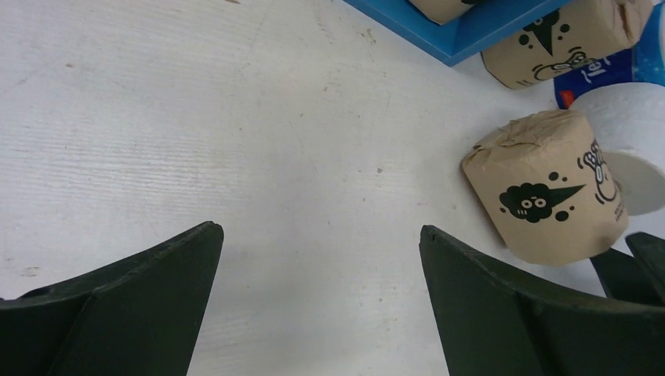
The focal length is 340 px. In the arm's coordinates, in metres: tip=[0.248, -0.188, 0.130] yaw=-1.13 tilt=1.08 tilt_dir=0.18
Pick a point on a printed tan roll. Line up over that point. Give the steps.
Printed tan roll: at (534, 168)
Spot straight below the gripper: (255, 233)
Error right in the image ≈ 0.206 m
Error up in the image ≈ 0.054 m
Image right, in the arm's axes = (cos(yaw), sin(yaw)) = (cos(-1.13), sin(-1.13)) = (0.427, -0.904)
Image up, in the arm's axes = (-sin(yaw), cos(yaw)) = (0.904, 0.427)
Move = error right × image right + error up × image up = 0.206 × (0.427, -0.904) + 0.054 × (0.904, 0.427) = (0.137, -0.163) m
New position = tip + move = (0.248, -0.188) + (0.137, -0.163) = (0.385, -0.351) m
Distance to move = √(0.137² + (-0.163)²) = 0.213 m
Lined up before the move (within 0.02 m)? 0.213 ≥ 0.02, so no
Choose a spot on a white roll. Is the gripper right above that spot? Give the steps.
White roll: at (622, 107)
Spot straight below the gripper: (255, 233)
Error right in the image ≈ 0.352 m
Error up in the image ≈ 0.132 m
Image right, in the arm's axes = (cos(yaw), sin(yaw)) = (cos(-1.13), sin(-1.13)) = (0.427, -0.904)
Image up, in the arm's axes = (-sin(yaw), cos(yaw)) = (0.904, 0.427)
Move = error right × image right + error up × image up = 0.352 × (0.427, -0.904) + 0.132 × (0.904, 0.427) = (0.270, -0.262) m
New position = tip + move = (0.248, -0.188) + (0.270, -0.262) = (0.518, -0.450) m
Distance to move = √(0.270² + (-0.262)²) = 0.376 m
Lined up (within 0.02 m)? 0.376 ≥ 0.02, so no
